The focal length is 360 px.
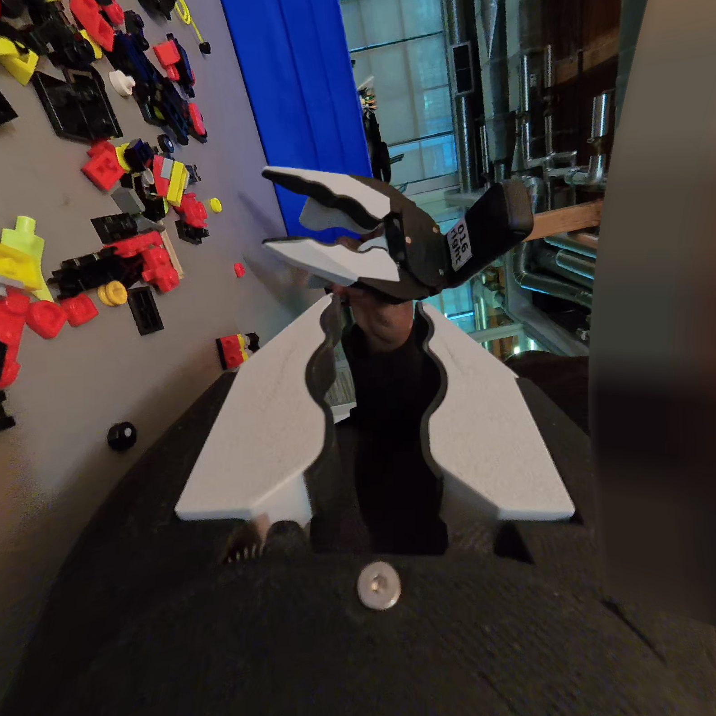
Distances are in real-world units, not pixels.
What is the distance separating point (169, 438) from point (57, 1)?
14.3cm

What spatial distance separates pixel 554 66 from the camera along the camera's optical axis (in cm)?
360.6

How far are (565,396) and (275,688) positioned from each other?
1.056 ft

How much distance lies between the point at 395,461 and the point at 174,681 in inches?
11.55

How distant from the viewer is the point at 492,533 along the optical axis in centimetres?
6.3

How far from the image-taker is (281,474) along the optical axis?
0.07 m

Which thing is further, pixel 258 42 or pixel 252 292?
pixel 258 42

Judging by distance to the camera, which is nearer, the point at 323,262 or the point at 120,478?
the point at 120,478

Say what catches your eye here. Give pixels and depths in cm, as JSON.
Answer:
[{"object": "blue bin", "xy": [289, 69], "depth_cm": 33.0}]

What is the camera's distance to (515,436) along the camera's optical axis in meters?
0.08

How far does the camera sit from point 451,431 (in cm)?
7.8

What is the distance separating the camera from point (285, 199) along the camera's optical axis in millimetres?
379

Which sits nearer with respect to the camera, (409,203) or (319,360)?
(319,360)

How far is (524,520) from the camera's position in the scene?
2.46 inches

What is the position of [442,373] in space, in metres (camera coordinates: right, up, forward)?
(0.023, -0.004, 0.096)

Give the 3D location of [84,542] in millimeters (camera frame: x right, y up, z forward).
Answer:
(-44, -29, 64)

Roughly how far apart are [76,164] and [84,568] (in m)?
0.12

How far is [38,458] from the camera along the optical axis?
0.297 feet
